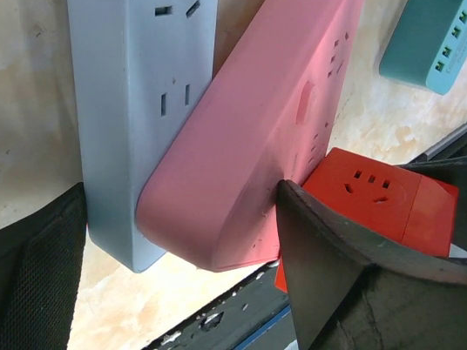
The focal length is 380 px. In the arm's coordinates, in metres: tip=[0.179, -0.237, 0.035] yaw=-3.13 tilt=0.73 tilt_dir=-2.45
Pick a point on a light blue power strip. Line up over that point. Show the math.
Light blue power strip: at (451, 1)
Going straight down, the gripper lands at: (184, 189)
Offset right in the picture ≈ 0.194 m
Offset up in the picture ≈ 0.063 m
Picture right, in the arm's axes = (cos(yaw), sin(yaw)) = (cos(-3.13), sin(-3.13)) = (-1.000, -0.012)
Picture up, in the arm's axes = (-sin(yaw), cos(yaw)) = (0.012, -1.000)
Move = offset right × picture right + offset up × picture up = 0.194 × (-1.000, -0.012) + 0.063 × (0.012, -1.000) = (-0.193, -0.065) m
Goal = tip + move = (0.179, -0.237) + (-0.193, -0.065) = (-0.014, -0.302) m
Distance to move = √((-0.193)² + (-0.065)²) = 0.204 m
Already lined up (within 0.02 m)? 0.204 ≥ 0.02, so no
